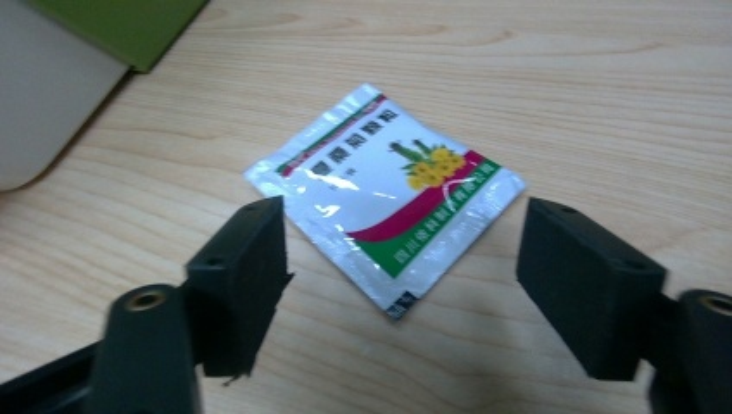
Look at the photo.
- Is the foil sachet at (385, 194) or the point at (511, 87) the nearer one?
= foil sachet at (385, 194)
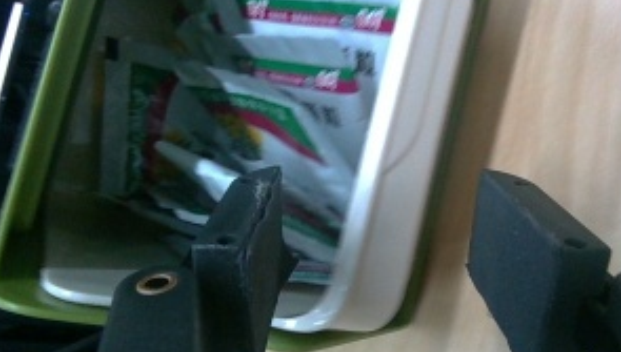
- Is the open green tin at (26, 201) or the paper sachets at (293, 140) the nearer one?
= open green tin
